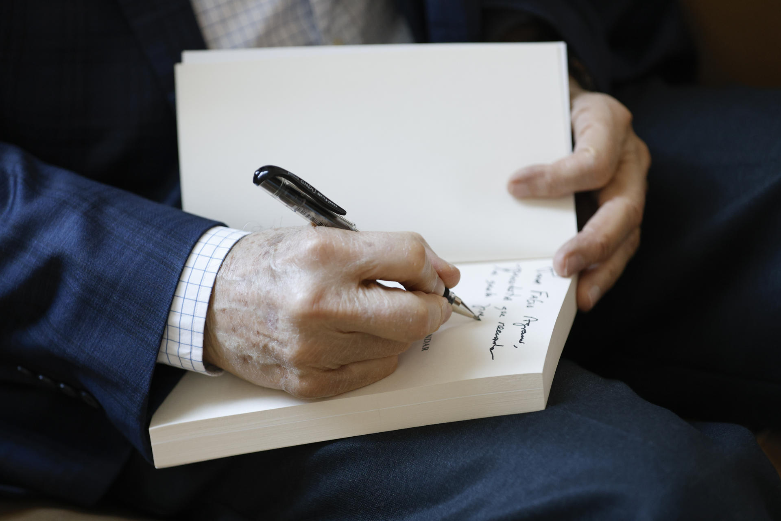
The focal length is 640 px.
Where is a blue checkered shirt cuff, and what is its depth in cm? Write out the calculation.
Position in the image: (195, 301)
Edge pixels: (175, 366), (218, 226)
Span in pixels = √((218 - 175)² + (366 - 226)²) = 146 px
Actual span ≈ 7.2 cm
Depth = focal length · actual span / span in pixels = 640 · 7.2 / 146 = 31.6 cm
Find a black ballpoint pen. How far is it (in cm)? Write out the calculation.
Position in the image: (321, 212)
Edge pixels: (258, 168), (478, 318)
Span in pixels = √((478 - 258)² + (318 - 168)²) = 266 px
Actual span ≈ 12.2 cm
Depth = focal length · actual span / span in pixels = 640 · 12.2 / 266 = 29.4 cm
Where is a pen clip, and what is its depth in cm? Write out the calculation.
Position in the image: (298, 185)
Edge pixels: (258, 168), (346, 211)
Span in pixels = √((346 - 258)² + (211 - 168)²) = 98 px
Actual span ≈ 4.4 cm
Depth = focal length · actual span / span in pixels = 640 · 4.4 / 98 = 28.7 cm
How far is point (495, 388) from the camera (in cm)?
29.4
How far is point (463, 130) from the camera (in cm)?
40.7
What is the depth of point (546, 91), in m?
0.417
